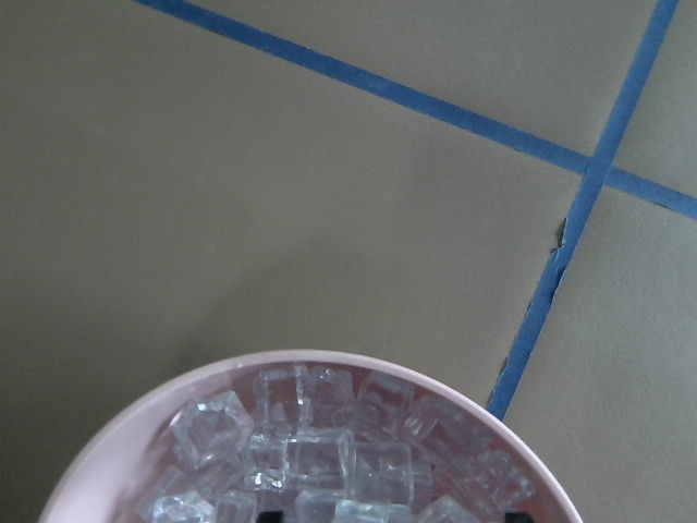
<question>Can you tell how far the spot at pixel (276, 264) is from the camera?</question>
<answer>around 0.270 meters</answer>
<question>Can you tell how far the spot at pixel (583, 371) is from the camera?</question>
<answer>around 0.258 meters</answer>
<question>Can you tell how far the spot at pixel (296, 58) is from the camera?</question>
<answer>around 0.271 meters</answer>
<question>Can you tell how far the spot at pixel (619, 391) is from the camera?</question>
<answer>around 0.256 meters</answer>
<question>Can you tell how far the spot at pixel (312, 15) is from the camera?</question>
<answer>around 0.271 meters</answer>
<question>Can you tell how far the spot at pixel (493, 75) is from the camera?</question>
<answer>around 0.264 meters</answer>
